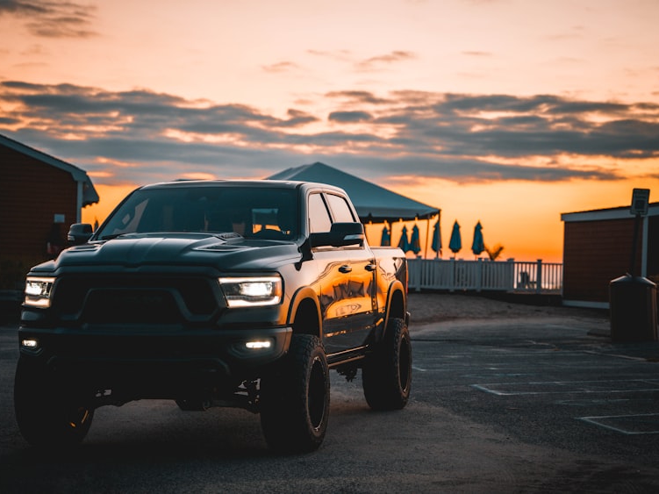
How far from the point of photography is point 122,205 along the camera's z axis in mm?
8632

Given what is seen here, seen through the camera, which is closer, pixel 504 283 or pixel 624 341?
pixel 624 341

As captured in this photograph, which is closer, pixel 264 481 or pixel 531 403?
pixel 264 481

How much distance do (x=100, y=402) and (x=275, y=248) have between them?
5.56 feet

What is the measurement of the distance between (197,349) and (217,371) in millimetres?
196

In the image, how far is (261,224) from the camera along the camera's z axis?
8.30 metres

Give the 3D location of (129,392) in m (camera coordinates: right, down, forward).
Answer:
(-1.37, 0.99, 6.83)

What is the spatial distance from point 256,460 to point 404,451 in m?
1.17

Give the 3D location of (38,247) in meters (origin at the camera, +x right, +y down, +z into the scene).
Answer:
(-9.05, 0.03, 31.07)

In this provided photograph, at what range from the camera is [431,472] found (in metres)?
6.69

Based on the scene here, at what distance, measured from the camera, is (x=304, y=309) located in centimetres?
766

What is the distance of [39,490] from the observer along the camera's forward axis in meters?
6.02

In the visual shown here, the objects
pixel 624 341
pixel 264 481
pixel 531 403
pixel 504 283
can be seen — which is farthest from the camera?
pixel 504 283

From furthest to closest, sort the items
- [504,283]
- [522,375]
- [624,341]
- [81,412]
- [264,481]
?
[504,283], [624,341], [522,375], [81,412], [264,481]

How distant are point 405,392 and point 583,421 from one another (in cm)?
185

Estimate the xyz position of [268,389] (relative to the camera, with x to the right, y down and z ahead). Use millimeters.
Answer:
(-430, 994, 7008)

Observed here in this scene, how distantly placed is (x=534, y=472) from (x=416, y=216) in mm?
26890

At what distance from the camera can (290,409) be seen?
7.02 metres

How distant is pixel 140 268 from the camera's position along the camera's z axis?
676 cm

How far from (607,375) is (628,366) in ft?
4.89

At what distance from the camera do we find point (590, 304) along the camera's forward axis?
3364 centimetres

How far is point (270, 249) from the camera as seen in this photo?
24.2 ft

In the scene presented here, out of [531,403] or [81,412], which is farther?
[531,403]
